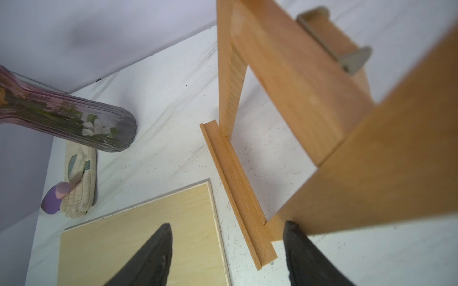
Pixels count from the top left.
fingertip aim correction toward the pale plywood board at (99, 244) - left 288 millimeters / down 272 millimeters
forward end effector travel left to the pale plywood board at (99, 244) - 160 millimeters
